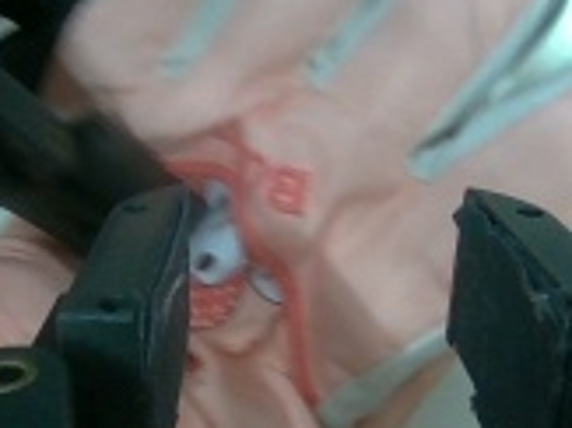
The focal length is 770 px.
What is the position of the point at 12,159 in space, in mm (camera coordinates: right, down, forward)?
(-40, -8, 111)

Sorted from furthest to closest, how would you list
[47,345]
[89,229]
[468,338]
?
[89,229]
[468,338]
[47,345]

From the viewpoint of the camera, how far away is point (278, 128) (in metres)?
0.136

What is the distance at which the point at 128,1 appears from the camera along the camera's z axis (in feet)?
0.453

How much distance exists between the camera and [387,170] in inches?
5.34

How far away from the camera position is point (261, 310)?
14.1 centimetres

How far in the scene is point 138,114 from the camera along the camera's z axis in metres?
0.139

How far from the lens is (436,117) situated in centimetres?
13.7

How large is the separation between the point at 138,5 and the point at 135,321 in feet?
0.276

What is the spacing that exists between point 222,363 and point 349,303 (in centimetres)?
2.7

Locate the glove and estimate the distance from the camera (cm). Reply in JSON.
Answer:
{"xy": [349, 114], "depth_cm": 13.6}

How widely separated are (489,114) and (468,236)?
4.8 cm

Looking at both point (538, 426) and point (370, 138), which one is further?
point (370, 138)

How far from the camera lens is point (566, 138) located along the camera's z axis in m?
0.133

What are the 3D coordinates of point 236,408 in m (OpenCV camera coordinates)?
(-0.009, 0.036, 0.139)

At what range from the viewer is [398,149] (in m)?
0.136

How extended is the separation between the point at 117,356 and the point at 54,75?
87 millimetres

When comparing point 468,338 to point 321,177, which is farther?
point 321,177
